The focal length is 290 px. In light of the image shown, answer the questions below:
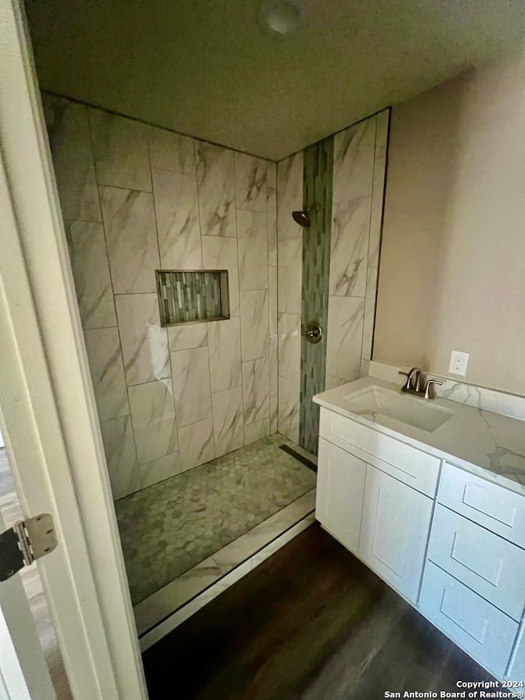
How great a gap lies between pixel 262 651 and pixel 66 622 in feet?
3.33

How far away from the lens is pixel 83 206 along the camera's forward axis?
156cm

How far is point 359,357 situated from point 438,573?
1.13m

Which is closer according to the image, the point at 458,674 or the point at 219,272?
the point at 458,674

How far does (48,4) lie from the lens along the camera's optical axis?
94 cm

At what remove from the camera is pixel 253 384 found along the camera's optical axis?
248 centimetres

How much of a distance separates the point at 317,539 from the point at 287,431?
104 centimetres

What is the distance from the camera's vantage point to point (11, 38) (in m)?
0.40

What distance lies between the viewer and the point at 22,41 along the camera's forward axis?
1.37 feet

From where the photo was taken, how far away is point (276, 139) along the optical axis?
186 centimetres

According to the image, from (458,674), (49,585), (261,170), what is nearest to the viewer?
(49,585)

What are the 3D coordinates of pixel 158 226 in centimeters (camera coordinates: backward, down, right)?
(-180, -77, -65)

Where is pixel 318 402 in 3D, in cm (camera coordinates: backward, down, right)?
(-154, 28, 30)

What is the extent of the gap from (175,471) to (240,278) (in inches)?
61.3

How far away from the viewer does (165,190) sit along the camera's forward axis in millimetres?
1781

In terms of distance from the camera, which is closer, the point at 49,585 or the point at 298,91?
the point at 49,585

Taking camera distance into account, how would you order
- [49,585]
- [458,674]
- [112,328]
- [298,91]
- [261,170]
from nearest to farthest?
1. [49,585]
2. [458,674]
3. [298,91]
4. [112,328]
5. [261,170]

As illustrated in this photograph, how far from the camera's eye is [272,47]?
1131mm

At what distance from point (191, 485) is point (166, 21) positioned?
94.7 inches

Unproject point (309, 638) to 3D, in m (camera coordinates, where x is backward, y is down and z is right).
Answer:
(-1.22, 1.22, 0.20)

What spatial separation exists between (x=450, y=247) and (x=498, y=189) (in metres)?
0.27

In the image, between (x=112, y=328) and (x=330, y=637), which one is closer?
(x=330, y=637)

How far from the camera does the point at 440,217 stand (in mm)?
1437
